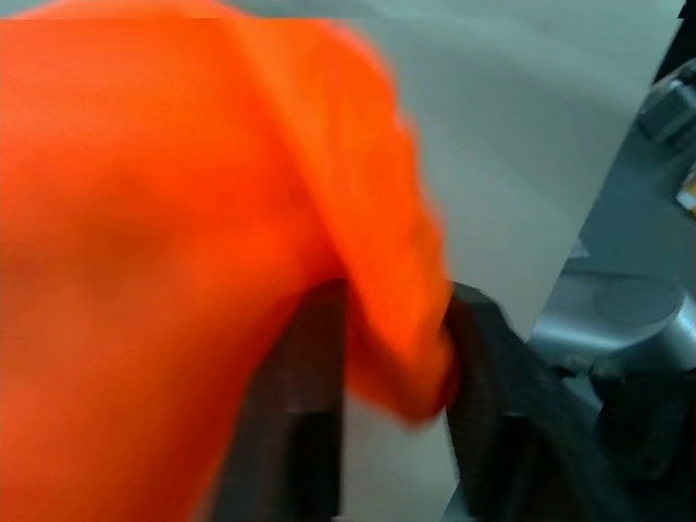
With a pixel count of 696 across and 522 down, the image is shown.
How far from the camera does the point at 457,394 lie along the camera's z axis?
0.071 metres

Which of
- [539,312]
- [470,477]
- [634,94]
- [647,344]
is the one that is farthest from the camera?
[647,344]

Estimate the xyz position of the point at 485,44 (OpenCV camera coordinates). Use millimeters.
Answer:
(77, -122, 238)

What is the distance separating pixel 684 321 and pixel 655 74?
0.186 meters

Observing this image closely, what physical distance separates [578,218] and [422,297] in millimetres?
143

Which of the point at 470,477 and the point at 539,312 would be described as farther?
the point at 539,312

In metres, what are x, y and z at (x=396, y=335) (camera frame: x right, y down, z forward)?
(0.008, 0.012, 0.072)

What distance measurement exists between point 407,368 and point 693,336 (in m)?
0.359

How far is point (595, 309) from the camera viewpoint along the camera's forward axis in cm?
36.8

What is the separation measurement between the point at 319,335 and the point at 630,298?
38.0 cm

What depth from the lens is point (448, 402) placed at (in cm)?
7.3

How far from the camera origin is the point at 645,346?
0.334 m

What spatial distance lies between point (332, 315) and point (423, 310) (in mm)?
16

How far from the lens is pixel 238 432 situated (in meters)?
0.060

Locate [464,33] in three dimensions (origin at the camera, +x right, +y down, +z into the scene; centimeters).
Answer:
(6.5, -12.8, 23.7)

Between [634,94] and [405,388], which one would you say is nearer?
[405,388]

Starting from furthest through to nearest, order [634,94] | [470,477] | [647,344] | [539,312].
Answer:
[647,344] > [634,94] > [539,312] > [470,477]

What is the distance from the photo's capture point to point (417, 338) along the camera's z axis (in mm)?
72

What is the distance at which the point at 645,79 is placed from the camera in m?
0.271

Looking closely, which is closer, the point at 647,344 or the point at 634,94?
the point at 634,94

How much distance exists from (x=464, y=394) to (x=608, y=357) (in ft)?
1.155

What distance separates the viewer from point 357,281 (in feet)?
0.247

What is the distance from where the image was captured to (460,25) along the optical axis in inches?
9.48
